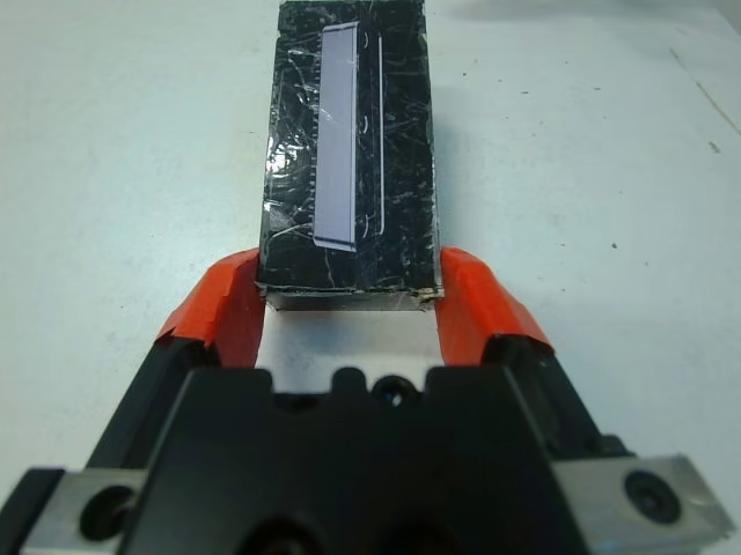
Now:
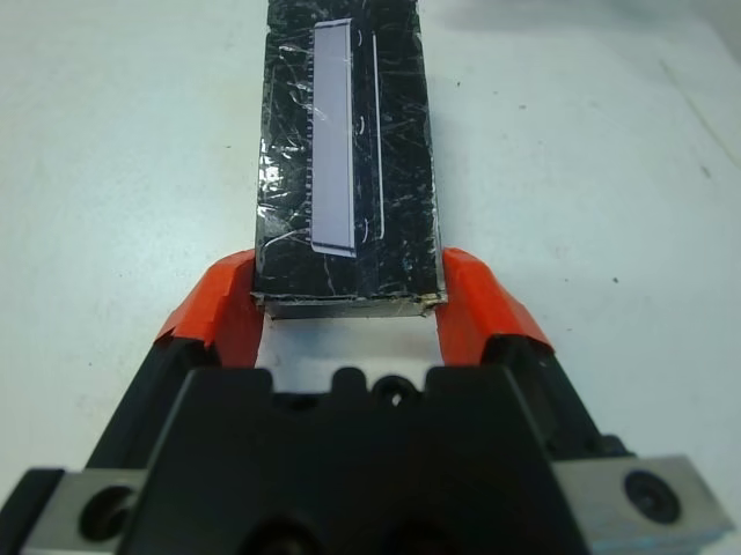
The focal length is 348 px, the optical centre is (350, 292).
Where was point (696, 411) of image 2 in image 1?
[700, 350]
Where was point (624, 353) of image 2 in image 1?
[623, 293]
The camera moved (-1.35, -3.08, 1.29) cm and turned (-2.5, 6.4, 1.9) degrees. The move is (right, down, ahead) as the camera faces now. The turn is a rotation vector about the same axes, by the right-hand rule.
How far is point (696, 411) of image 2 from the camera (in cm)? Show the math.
Same point in image 1: (700, 350)
Lens distortion: too large to triangulate
Depth ≈ 11.9 cm
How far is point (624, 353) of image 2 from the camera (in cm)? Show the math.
Same point in image 1: (623, 293)
Lens distortion: small
With the camera's turn undone = (623, 293) rotated by (2.5, -6.4, -1.9) degrees = (565, 271)
Parallax in y = 271 - 353 = -82 px
Pixels from centre = 271 - 292 = -21 px
Depth = (focal length · move down - pixels from centre · move ahead) / parallax = (348 · (-3.08) - (-21) · 1.29) / (-82) = (-1071.84 - (-27.09)) / (-82) = -1044.75 / (-82) = 12.7 cm
